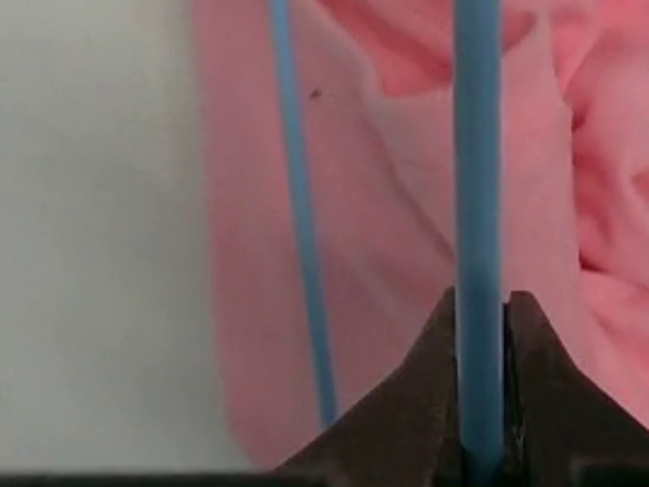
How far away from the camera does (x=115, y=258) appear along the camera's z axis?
276 millimetres

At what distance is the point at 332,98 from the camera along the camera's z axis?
206mm

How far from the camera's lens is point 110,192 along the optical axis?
0.277 meters

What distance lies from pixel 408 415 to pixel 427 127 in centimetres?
9.7

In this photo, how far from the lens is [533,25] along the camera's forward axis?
18.2 cm

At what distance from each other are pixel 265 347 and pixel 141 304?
0.054 m

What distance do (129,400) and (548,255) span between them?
14.2 centimetres

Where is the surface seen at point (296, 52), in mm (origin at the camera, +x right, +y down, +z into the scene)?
(-6, -42, 211)

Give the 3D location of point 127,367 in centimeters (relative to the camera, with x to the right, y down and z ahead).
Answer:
(-5.2, 3.3, 27.5)

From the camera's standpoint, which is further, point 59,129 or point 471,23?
point 59,129

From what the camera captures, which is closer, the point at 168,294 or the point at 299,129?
the point at 299,129

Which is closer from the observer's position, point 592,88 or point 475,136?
point 475,136

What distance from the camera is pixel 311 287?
8.71 inches

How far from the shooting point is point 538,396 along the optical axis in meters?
0.097

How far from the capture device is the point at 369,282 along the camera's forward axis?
0.209 metres

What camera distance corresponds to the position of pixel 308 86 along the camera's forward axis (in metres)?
0.211

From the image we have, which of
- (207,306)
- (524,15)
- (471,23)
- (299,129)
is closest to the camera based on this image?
(471,23)

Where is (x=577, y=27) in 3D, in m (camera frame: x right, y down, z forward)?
(0.053, -0.045, 0.193)

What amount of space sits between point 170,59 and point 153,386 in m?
0.090

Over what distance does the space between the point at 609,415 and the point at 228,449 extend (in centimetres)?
19.1

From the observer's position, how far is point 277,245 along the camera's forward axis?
0.741 feet

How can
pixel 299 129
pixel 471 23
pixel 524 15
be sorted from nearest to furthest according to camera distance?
pixel 471 23
pixel 524 15
pixel 299 129

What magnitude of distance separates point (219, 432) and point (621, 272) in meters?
0.127
